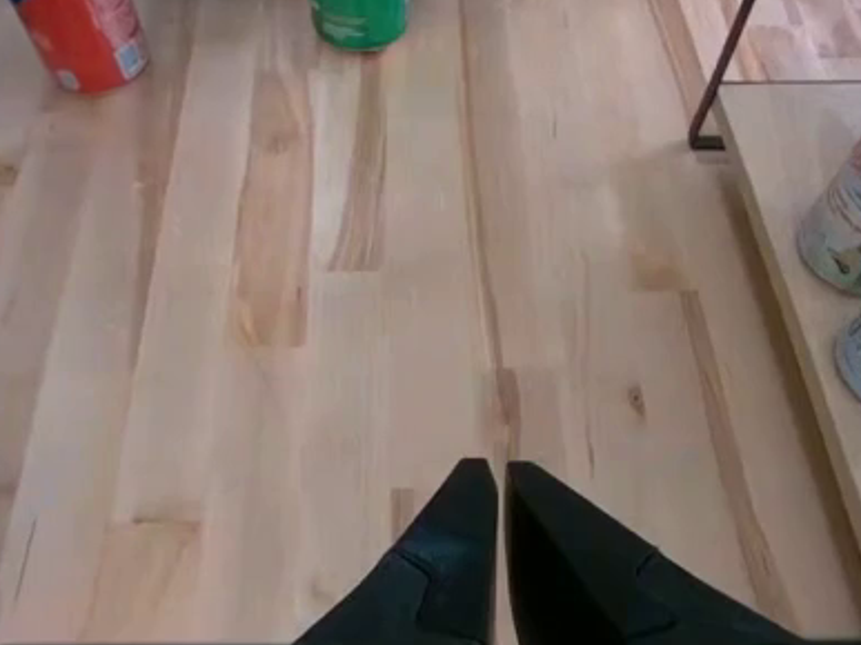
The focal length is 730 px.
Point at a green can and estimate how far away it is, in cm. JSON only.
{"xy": [363, 25], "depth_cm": 47.0}
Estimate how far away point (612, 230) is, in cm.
43.0
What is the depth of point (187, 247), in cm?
41.2
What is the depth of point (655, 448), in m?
0.36
